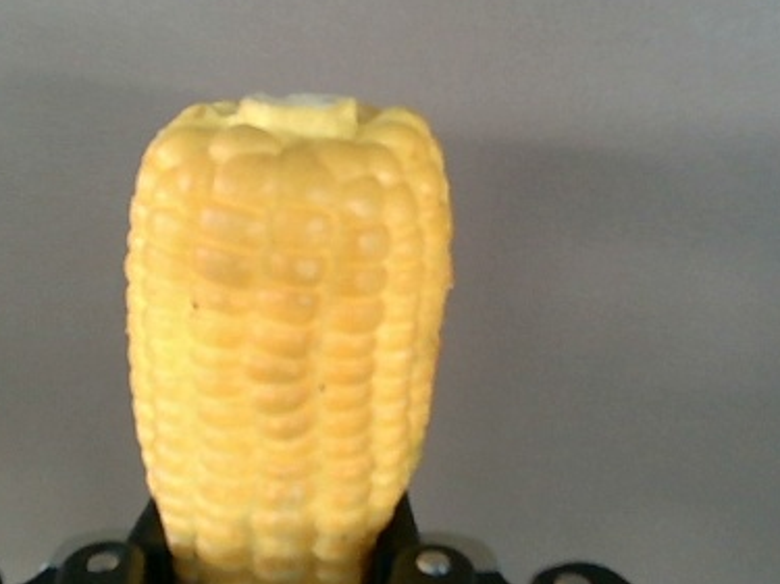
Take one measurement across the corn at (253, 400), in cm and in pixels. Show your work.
Real size ~ 4.5 cm
Edges: (134, 400), (429, 400)
Size in the image = 429 - 134 = 295 px
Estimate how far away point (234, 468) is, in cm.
11.6
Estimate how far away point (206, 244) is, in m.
0.11
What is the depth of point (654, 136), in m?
0.22
